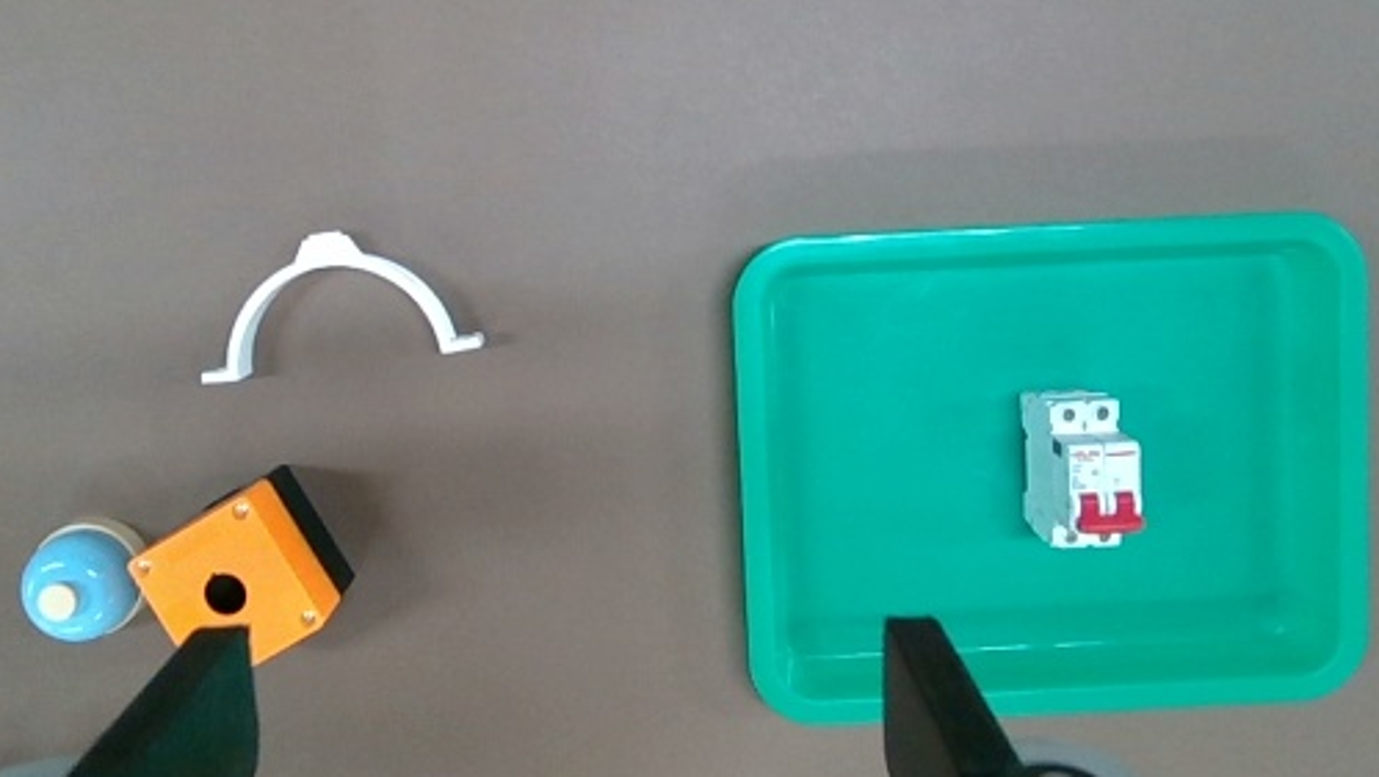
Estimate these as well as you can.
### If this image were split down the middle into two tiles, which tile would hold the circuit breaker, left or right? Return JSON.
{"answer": "right"}

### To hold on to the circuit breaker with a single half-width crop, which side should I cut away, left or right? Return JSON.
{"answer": "left"}

